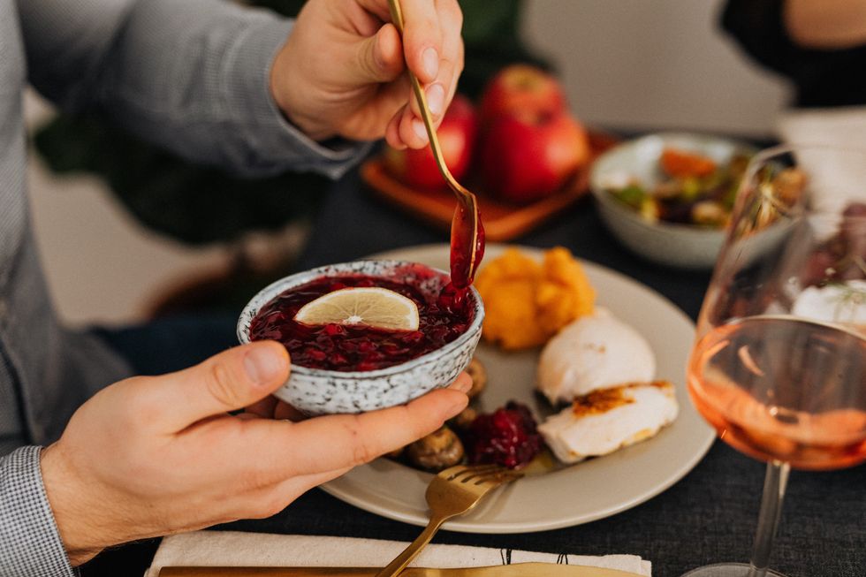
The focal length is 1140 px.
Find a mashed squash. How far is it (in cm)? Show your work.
Position in the image: (532, 297)
Edges: (485, 312), (587, 278)
Apparent size = √((587 - 485)² + (312 - 278)²) = 108 px
Real size ≈ 6.4 cm
Depth = focal length · real size / apparent size = 1140 · 6.4 / 108 = 67.6 cm
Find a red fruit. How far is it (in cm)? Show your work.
Position in the image: (532, 155)
Edges: (482, 172), (587, 137)
Apparent size = √((587 - 482)² + (172 - 137)²) = 111 px
Real size ≈ 8.3 cm
Depth = focal length · real size / apparent size = 1140 · 8.3 / 111 = 85.2 cm
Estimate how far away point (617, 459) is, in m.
0.581
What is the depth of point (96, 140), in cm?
115.6
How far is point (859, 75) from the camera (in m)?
0.953
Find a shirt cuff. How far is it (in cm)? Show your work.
Position in the image: (267, 112)
Edges: (235, 43), (332, 178)
Apparent size = √((332 - 235)² + (178 - 43)²) = 166 px
Real size ≈ 10.5 cm
Depth = focal length · real size / apparent size = 1140 · 10.5 / 166 = 72.1 cm
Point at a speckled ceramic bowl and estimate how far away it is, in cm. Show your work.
Position in the image: (379, 381)
Edges: (241, 342), (480, 335)
Apparent size = √((480 - 241)² + (342 - 335)²) = 239 px
Real size ≈ 10.7 cm
Depth = focal length · real size / apparent size = 1140 · 10.7 / 239 = 51.0 cm
